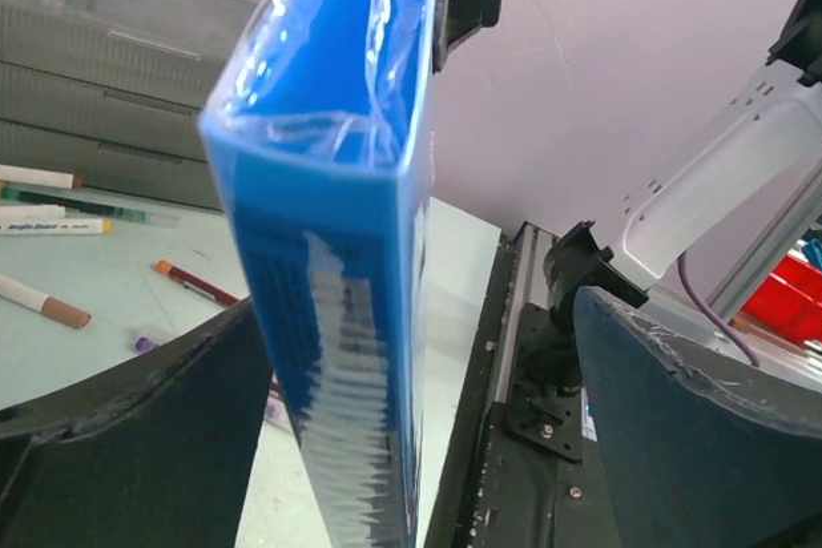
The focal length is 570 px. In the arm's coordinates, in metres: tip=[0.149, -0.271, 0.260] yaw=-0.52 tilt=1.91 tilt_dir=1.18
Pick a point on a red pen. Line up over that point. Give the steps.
Red pen: at (166, 269)
Where the gripper would land: below the picture
Gap right in the picture: about -0.141 m
Gap up in the picture: about 0.283 m
Picture right, in the arm's axes = (cos(yaw), sin(yaw)) = (cos(-0.52), sin(-0.52)) = (0.868, -0.497)
Picture up, in the arm's axes = (-sin(yaw), cos(yaw)) = (0.497, 0.868)
Move = gap right * picture right + gap up * picture up = -0.141 * (0.868, -0.497) + 0.283 * (0.497, 0.868) = (0.018, 0.316) m
New position = tip + move = (0.149, -0.271) + (0.018, 0.316) = (0.167, 0.045) m
Length of the move = sqrt(0.018^2 + 0.316^2) = 0.317 m
Already lined up (within 0.02 m)? 0.317 >= 0.02, so no
